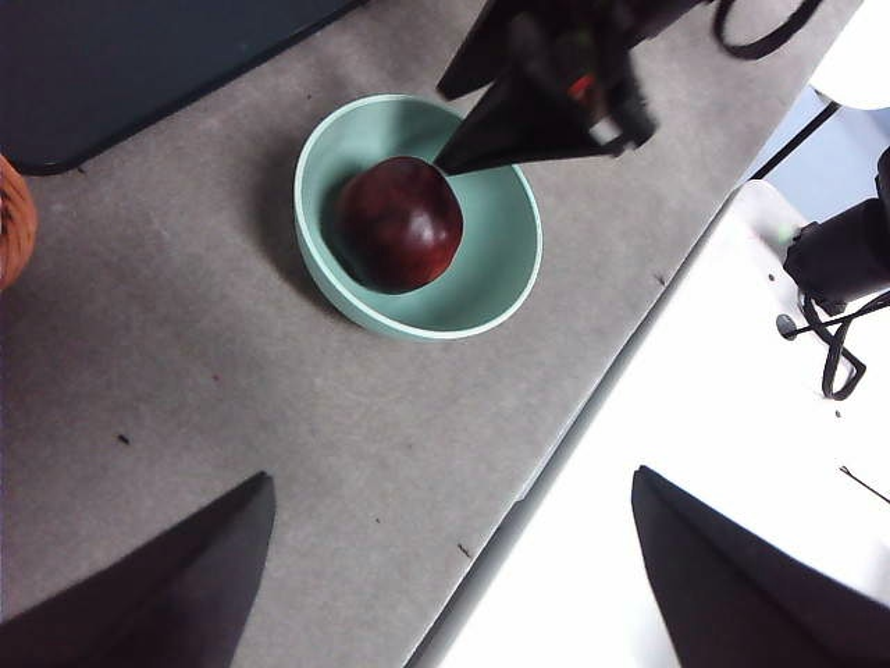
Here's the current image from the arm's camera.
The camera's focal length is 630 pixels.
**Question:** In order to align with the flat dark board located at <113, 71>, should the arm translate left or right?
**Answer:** It's left for the flat dark board located at <113, 71>.

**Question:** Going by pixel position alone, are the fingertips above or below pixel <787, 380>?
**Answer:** In the shot, the fingertips are below pixel <787, 380>.

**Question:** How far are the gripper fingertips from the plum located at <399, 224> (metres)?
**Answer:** I'd put it at 0.18 m.

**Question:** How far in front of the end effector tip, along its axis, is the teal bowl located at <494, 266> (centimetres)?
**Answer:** 21 cm forward.

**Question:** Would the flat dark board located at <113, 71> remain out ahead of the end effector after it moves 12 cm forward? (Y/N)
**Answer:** Y.

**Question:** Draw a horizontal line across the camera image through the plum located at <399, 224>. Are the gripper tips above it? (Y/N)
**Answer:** N.

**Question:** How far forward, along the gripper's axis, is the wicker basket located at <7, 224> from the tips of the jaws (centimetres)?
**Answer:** 10 cm ahead.

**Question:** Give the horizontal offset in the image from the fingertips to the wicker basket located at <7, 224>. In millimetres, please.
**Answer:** Roughly 146 mm left for the wicker basket located at <7, 224>.

